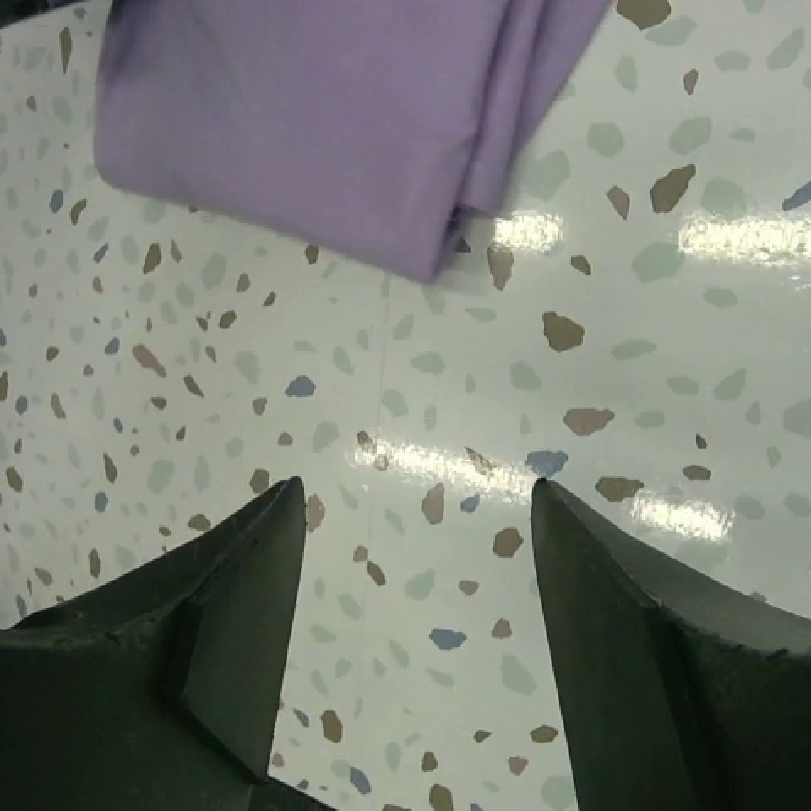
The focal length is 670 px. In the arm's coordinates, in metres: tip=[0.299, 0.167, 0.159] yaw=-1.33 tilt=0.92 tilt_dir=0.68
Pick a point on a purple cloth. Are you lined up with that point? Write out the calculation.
Purple cloth: pixel (347, 125)
Spot straight below the gripper: (589, 436)
Error right in the image ≈ -0.106 m
Error up in the image ≈ 0.137 m
Image right, in the arm's axes = (cos(yaw), sin(yaw)) = (cos(-1.33), sin(-1.33)) = (0.238, -0.971)
Image up, in the arm's axes = (-sin(yaw), cos(yaw)) = (0.971, 0.238)
Move = error right × image right + error up × image up = -0.106 × (0.238, -0.971) + 0.137 × (0.971, 0.238) = (0.108, 0.136) m
Target = tip + move = (0.299, 0.167) + (0.108, 0.136) = (0.407, 0.303) m
Length of the move = √(0.108² + 0.136²) = 0.174 m
Lined up (within 0.02 m)? 0.174 ≥ 0.02, so no
